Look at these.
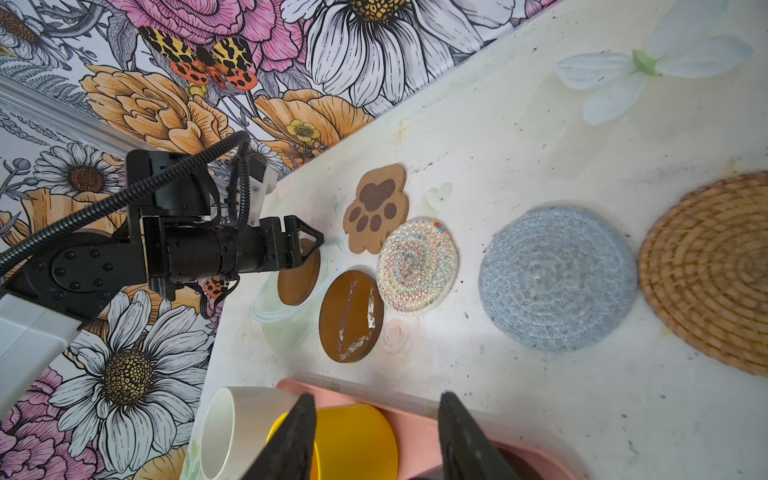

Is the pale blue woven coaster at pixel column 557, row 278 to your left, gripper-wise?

No

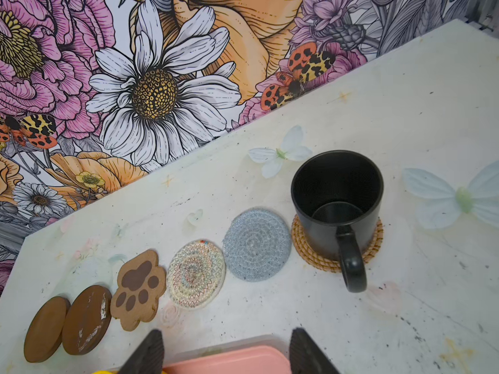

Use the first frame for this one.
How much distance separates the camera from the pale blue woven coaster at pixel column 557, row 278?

20.6 cm

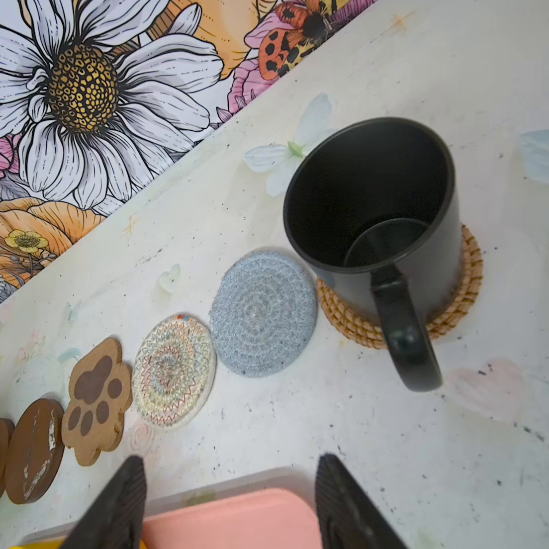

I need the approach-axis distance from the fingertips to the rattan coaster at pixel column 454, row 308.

11.8 cm

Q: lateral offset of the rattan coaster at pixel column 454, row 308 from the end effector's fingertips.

14.4 cm right

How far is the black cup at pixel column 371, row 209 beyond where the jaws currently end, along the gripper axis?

16.5 cm

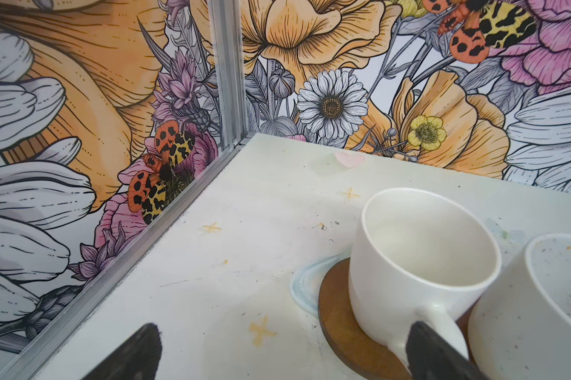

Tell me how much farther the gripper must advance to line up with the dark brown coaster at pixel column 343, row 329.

8.2 cm

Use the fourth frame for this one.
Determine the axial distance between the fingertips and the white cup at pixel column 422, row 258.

10.0 cm

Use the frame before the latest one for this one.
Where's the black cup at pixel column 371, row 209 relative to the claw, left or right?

Right

